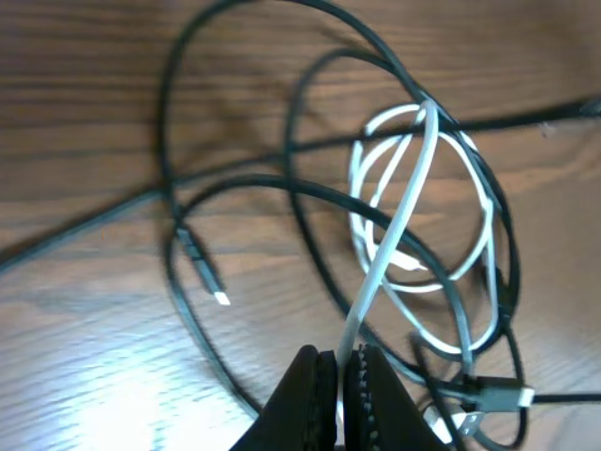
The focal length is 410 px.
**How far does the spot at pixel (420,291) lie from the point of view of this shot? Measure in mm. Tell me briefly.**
Around 238mm.

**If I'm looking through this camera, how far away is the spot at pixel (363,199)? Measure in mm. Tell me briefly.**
It's 221mm away.

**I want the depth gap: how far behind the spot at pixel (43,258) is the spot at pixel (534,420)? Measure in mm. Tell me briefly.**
Close to 119mm.

